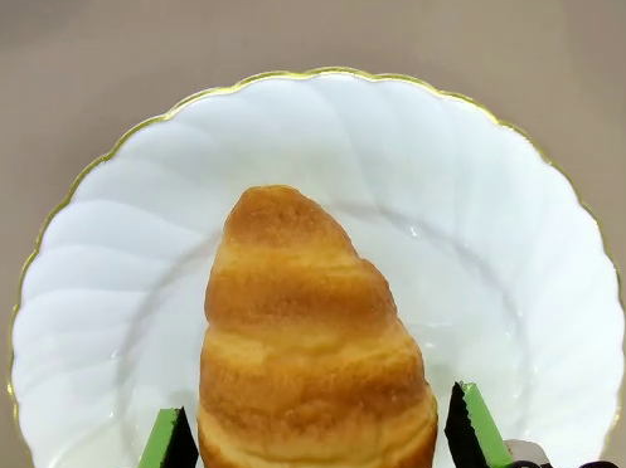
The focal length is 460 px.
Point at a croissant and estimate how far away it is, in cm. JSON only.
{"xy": [311, 375], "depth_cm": 10.7}
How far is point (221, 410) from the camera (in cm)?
11.1
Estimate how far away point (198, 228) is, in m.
0.132
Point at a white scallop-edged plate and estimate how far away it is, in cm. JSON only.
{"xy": [520, 237], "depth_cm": 12.8}
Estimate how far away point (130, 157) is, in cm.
12.4
